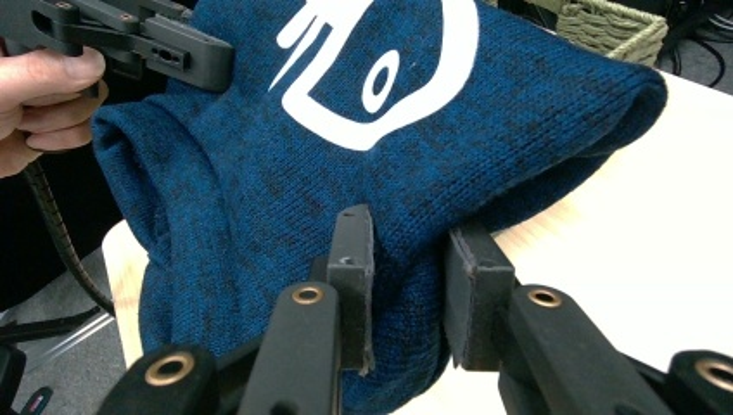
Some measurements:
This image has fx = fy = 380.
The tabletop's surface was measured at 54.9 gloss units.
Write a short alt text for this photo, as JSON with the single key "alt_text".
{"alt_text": "Black gripper jaws around a bunched blue knit fabric with a white printed design, above a light tabletop, with a hand holding another black device at the left"}
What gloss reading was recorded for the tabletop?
54.9 gloss units
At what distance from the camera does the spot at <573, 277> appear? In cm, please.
29.3
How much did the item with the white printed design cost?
Can't tell from the photo
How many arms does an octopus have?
Eight
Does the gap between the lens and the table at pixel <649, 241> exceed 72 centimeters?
no
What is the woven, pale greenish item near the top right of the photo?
A woven basket
